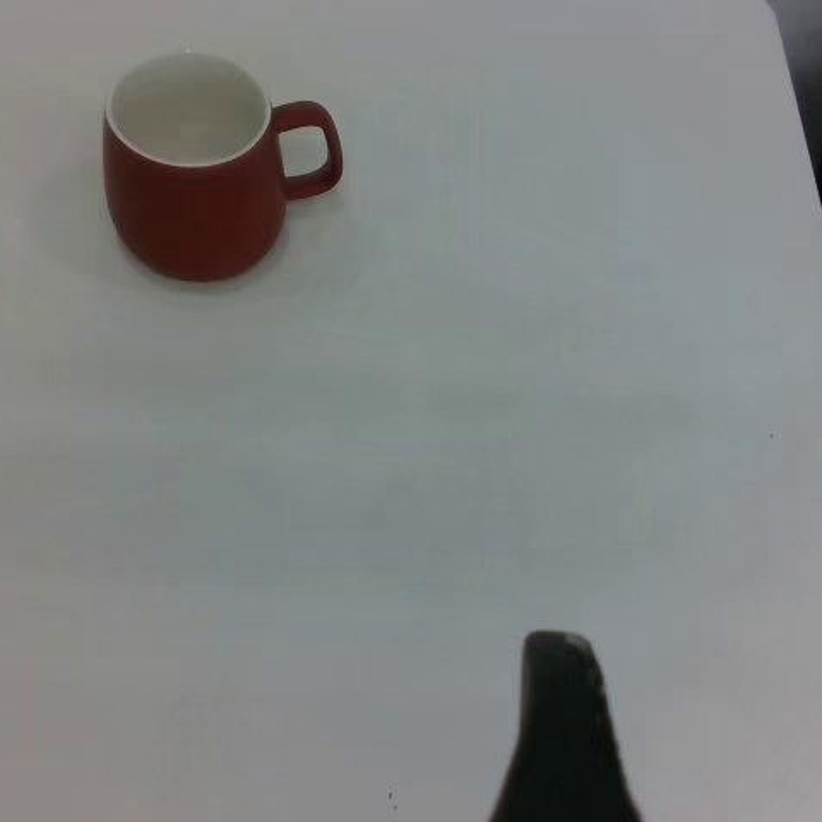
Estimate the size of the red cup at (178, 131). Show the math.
Real size ≈ 10.7 cm
Opposite edges: (123, 76), (278, 231)
Size in the image = √((278 - 123)² + (231 - 76)²) = 219 px
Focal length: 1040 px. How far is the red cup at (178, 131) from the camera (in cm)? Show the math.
Depth = focal length × real size / size in the image = 1040 × 10.7 / 219 = 50.8 cm
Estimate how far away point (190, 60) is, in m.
0.533
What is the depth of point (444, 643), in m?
0.481
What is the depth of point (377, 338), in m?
0.555
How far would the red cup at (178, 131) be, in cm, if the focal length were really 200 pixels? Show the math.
Depth = focal length × real size / size in the image = 200 × 10.7 / 219 = 9.8 cm
